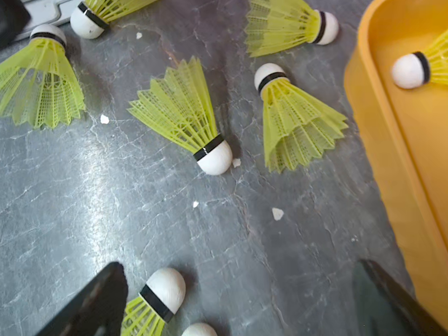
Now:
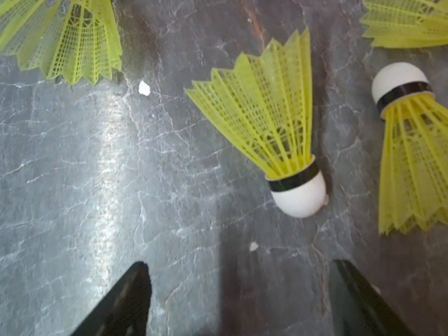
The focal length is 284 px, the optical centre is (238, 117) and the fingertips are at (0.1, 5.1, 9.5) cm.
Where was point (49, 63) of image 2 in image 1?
[34, 117]
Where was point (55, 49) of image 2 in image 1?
[37, 107]
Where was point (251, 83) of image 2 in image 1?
[162, 94]
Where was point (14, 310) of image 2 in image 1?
[36, 288]
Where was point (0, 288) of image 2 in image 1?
[23, 276]
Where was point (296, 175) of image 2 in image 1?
[206, 146]
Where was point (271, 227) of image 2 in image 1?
[205, 189]
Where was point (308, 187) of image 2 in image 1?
[216, 152]
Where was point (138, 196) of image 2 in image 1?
[111, 191]
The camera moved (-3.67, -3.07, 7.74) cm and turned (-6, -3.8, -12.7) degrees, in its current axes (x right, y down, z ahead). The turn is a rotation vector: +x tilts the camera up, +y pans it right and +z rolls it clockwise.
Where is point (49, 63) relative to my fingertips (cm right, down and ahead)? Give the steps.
In image 1: (34, 117)
Lens distortion: small, but non-square pixels can throw off triangulation
Estimated depth ≈ 16.0 cm
Right of the camera ≈ -10.6 cm
Down from the camera ≈ -2.9 cm
From the fingertips = (right, down, depth) − fingertips = (-10.6, -2.9, 16.0) − (0.1, 5.1, 9.5) = (-10.7, -8.0, 6.5) cm
Would closing now pinch that exact spot? no
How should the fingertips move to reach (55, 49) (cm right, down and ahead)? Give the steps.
In image 1: (37, 107)
Lens distortion: small
Without the rotation = (37, 107) rotated by (6, 3.8, 12.7) degrees = (71, 37)
Shift in x = 71 − 55 = 16 px
Pixels from centre = 71 − 238 = -167 px
Depth = (focal length × move right − pixels from centre × move ahead) ÷ shift = (284 × (-3.67) − (-167) × 7.74) ÷ 16 = (-1042.28 − (-1292.58)) ÷ 16 = 250.3 ÷ 16 = 15.6 cm
Right of the camera ≈ -10.0 cm
Down from the camera ≈ -3.5 cm
From the fingertips = (right, down, depth) − fingertips = (-10.0, -3.5, 15.6) − (0.1, 5.1, 9.5) = (-10.1, -8.6, 6.1) cm
Would closing now pinch that exact spot? no
